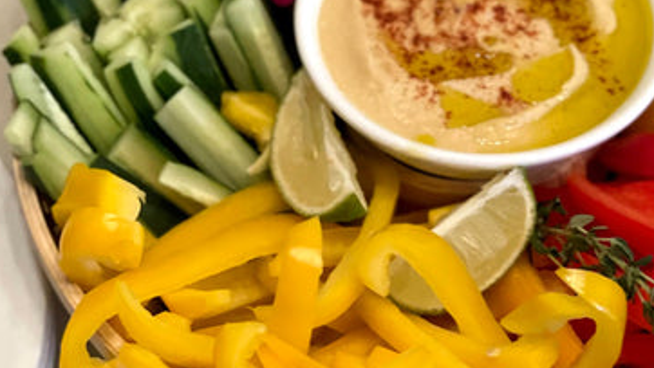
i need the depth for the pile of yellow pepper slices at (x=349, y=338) The depth is 588 millimetres.
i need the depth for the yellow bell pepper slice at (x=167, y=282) The depth is 581 millimetres.
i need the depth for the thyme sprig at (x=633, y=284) The depth is 561 millimetres.
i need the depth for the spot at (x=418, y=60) The depth is 641 millimetres.
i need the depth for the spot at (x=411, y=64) The depth is 640 millimetres.
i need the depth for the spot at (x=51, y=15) The depth is 666 millimetres.
